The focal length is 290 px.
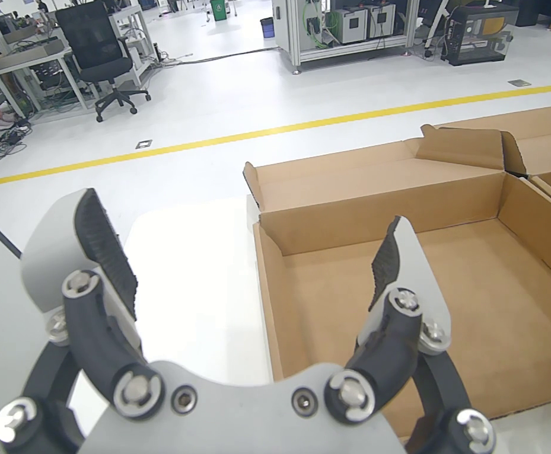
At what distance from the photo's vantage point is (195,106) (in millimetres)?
2604

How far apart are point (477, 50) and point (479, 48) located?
36mm

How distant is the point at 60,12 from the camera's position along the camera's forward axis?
7.324ft

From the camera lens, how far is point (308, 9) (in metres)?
2.605

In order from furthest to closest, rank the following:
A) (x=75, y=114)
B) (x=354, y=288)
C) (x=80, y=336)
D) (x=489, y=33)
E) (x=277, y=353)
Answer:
(x=75, y=114), (x=489, y=33), (x=354, y=288), (x=277, y=353), (x=80, y=336)

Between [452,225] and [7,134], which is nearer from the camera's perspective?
[452,225]

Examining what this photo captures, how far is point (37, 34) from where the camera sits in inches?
110.91

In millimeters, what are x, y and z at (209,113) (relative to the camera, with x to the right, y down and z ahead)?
(-592, -1031, 2454)

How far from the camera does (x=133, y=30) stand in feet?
10.055

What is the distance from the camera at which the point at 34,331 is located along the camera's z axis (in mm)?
501

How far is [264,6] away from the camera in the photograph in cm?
495.1

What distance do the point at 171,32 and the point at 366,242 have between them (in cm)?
586.9

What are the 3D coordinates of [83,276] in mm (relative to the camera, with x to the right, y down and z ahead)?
(-50, 13, 69)

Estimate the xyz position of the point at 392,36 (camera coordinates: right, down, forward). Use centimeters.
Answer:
(123.3, -197.9, 286.5)

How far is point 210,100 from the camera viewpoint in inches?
104.50

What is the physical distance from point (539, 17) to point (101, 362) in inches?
213.42

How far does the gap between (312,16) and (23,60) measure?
310.5 centimetres

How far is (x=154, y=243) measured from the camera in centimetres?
42.4

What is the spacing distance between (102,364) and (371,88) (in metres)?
2.799

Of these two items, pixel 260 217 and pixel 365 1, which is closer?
pixel 260 217

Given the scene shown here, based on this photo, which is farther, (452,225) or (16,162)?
(16,162)

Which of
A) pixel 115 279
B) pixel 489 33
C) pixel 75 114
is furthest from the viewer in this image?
pixel 75 114

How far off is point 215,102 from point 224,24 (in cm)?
317.8
